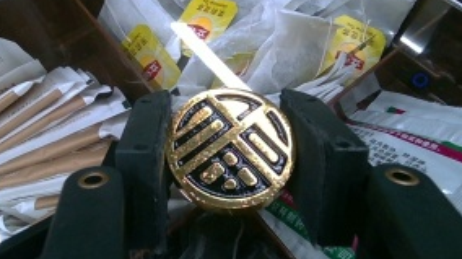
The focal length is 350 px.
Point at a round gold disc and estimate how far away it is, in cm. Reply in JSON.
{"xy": [230, 144], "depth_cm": 8.6}
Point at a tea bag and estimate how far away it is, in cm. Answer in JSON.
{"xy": [287, 61], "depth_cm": 14.8}
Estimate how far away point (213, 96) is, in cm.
9.3
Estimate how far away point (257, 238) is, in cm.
10.7
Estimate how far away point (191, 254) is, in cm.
10.5
